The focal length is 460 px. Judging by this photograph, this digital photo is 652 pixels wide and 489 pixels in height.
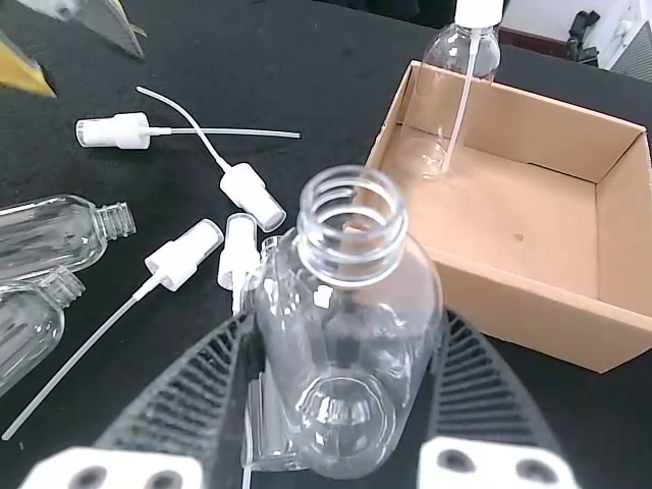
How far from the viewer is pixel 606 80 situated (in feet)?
1.331

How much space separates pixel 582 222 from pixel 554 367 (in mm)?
113

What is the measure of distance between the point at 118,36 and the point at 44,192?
109mm

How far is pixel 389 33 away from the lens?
0.412 meters

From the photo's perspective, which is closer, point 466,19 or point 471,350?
point 471,350

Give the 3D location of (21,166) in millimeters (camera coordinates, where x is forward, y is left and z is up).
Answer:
(306, 197, 47)

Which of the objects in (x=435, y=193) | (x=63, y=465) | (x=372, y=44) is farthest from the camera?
(x=372, y=44)

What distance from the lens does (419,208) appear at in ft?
1.008

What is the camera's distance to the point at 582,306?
0.706ft

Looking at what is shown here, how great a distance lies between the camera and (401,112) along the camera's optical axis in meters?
0.320

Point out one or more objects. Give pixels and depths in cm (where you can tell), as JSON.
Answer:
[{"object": "cardboard box", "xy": [530, 307], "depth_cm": 22.9}, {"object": "clear bottle", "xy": [346, 295]}]

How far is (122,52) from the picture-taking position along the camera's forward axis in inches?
14.70

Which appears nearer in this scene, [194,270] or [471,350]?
[471,350]

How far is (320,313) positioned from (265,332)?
0.76 inches

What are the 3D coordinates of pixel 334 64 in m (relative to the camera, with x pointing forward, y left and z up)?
(0.384, -0.012, 0.143)

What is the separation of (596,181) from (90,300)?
34.0 cm

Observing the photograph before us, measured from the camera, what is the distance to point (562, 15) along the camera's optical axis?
4.478ft

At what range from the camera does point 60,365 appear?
23.6 cm
